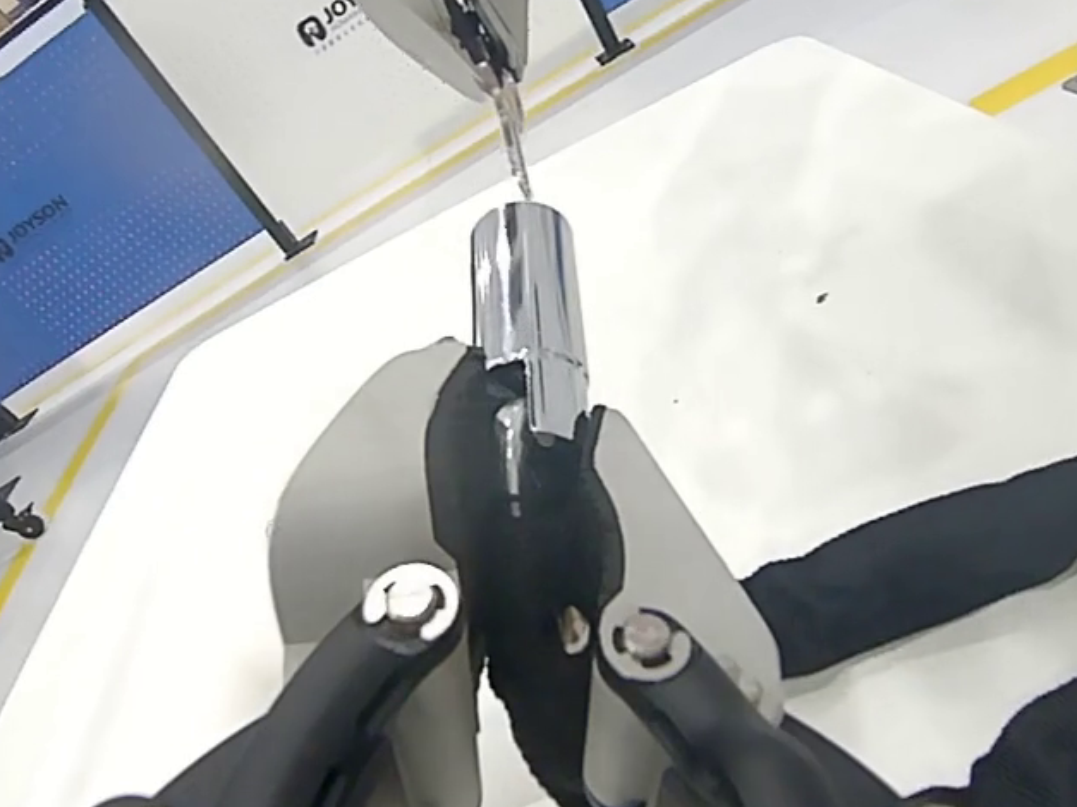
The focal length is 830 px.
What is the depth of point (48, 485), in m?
2.81
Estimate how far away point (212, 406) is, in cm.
61.9
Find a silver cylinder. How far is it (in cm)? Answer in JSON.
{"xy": [529, 309], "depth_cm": 12.9}
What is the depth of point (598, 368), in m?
0.41
